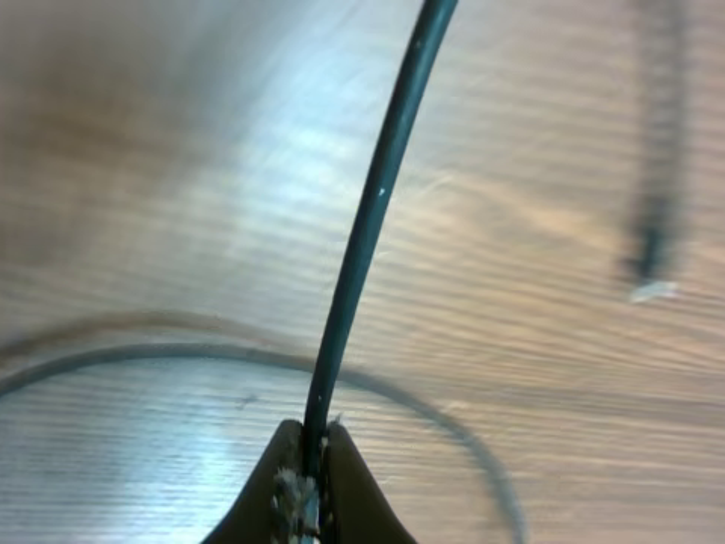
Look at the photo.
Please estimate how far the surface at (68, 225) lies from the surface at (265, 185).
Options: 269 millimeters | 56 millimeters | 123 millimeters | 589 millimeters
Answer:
56 millimeters
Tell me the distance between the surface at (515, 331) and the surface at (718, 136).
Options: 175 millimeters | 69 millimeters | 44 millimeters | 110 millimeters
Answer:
110 millimeters
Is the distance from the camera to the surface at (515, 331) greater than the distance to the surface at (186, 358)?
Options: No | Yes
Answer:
Yes
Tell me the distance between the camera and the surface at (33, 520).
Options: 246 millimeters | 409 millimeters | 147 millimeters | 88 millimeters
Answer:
147 millimeters
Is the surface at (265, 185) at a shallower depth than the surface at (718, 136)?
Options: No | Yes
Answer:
Yes
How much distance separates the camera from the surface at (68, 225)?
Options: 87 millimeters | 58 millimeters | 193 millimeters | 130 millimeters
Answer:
130 millimeters
